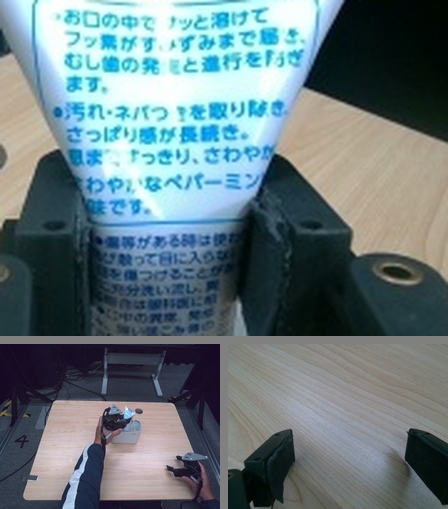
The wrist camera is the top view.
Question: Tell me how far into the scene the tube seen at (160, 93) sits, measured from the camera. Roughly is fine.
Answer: Roughly 9 cm.

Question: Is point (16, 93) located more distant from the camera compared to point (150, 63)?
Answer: Yep.

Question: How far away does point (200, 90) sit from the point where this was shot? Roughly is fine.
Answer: Roughly 9 cm.

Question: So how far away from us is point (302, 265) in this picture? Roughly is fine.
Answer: Roughly 8 cm.

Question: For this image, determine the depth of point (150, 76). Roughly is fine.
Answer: Roughly 9 cm.

